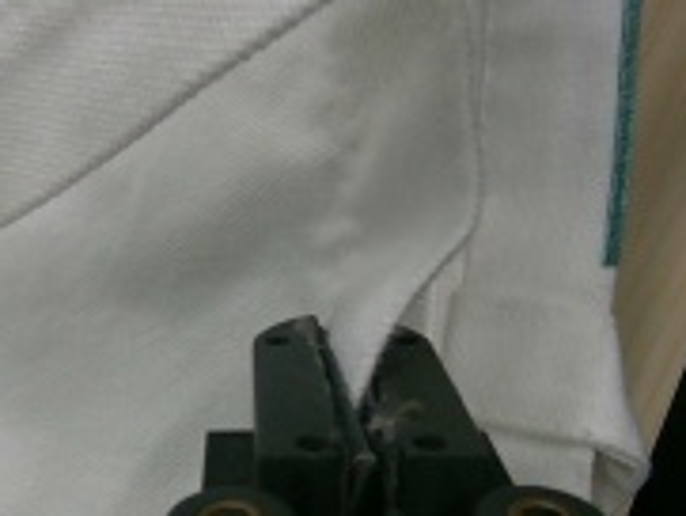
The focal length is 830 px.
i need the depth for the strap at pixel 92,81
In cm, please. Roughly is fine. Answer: 13 centimetres
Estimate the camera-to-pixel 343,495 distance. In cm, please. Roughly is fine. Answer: 8 centimetres
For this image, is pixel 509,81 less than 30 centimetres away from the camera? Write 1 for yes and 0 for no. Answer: 1
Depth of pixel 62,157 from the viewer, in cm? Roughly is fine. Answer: 14 centimetres
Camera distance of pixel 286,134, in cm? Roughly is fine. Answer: 17 centimetres
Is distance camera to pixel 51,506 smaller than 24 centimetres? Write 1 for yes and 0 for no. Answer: 1
